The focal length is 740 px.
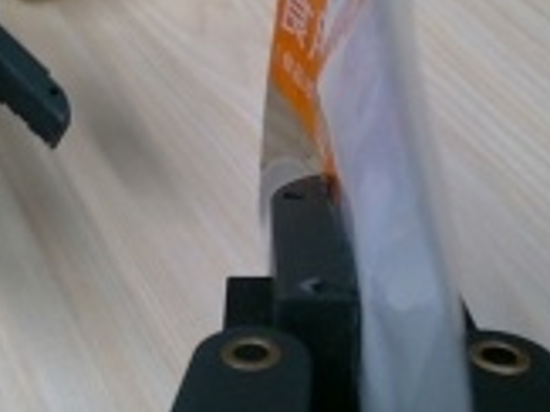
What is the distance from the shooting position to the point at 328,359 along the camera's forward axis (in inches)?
3.10

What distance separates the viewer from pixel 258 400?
6.5 cm

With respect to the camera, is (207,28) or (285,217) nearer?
(285,217)

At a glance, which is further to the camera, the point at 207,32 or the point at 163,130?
the point at 207,32

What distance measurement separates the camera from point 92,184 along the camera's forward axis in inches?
11.67

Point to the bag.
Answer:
[355,28]

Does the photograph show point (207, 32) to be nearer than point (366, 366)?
No

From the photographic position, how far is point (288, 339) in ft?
0.24

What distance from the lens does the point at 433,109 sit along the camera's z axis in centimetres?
30.1

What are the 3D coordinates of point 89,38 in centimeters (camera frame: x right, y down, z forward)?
(-8.9, -8.1, 34.9)

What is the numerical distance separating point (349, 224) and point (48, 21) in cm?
30.9

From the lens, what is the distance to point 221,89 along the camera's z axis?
1.051 feet

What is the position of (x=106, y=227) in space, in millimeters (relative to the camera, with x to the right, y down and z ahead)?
(-65, 8, 283)

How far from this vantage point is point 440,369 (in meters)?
0.07

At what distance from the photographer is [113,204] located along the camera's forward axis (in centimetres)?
28.9

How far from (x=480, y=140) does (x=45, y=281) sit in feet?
0.58

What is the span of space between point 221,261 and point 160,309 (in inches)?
1.09

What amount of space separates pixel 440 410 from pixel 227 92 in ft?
0.86
